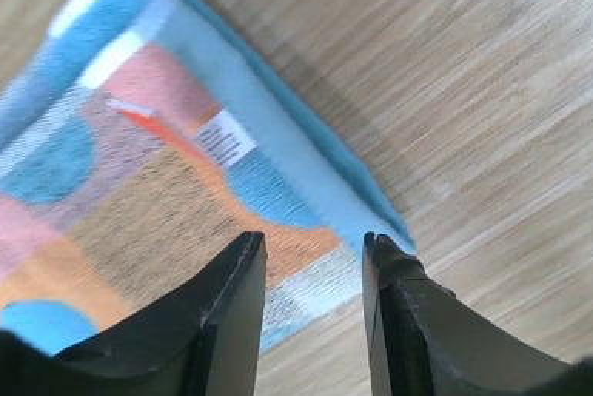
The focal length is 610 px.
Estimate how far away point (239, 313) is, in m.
0.111
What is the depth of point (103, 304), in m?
0.239
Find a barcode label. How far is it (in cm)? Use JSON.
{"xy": [222, 137], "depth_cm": 19.1}
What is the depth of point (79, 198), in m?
0.220
